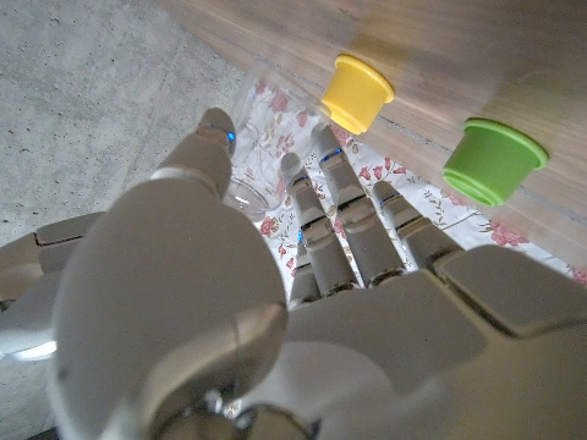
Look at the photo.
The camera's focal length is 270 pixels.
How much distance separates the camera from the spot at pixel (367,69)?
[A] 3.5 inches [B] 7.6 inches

B

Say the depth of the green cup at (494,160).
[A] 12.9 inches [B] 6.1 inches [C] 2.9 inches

B

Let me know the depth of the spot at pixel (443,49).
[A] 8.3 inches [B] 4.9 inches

B

